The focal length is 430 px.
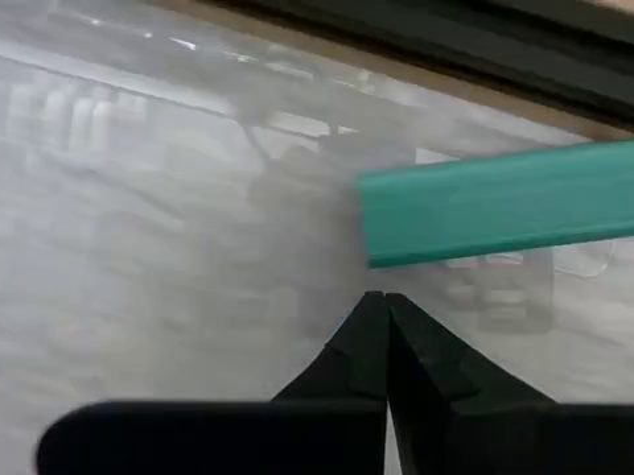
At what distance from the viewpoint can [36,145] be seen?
5.11 inches

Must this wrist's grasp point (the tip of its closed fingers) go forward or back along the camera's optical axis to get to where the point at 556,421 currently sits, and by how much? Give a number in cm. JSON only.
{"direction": "back", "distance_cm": 7.4}

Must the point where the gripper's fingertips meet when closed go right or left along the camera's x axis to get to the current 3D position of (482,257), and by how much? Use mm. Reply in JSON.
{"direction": "right", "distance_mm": 31}

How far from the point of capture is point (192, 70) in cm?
12.3

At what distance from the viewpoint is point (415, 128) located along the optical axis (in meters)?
0.120

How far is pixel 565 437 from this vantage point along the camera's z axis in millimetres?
34

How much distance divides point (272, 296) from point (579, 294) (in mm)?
91

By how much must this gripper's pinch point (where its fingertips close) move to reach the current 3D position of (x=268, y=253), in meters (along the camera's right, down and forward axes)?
(-0.031, -0.014, 0.020)

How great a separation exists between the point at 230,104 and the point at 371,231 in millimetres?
55

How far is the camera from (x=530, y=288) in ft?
0.404

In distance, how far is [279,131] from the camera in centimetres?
12.3

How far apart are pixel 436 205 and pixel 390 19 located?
0.159 ft

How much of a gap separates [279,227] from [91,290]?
0.200 ft

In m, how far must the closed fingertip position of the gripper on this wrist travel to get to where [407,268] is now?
0.021

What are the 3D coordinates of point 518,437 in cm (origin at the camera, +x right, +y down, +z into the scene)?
(2.0, 2.0, 4.1)

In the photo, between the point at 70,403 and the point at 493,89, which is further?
the point at 70,403

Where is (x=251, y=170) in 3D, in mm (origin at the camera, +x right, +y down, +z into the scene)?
(-19, -19, 125)

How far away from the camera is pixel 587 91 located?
106 mm

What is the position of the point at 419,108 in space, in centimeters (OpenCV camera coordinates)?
(2.9, -3.6, 11.9)

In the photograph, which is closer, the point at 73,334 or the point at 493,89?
the point at 493,89

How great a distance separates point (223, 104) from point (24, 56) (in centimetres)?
5.9

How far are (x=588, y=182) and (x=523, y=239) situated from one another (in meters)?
0.021

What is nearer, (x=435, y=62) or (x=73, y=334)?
(x=435, y=62)

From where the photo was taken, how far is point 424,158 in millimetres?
121

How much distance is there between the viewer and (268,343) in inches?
5.18
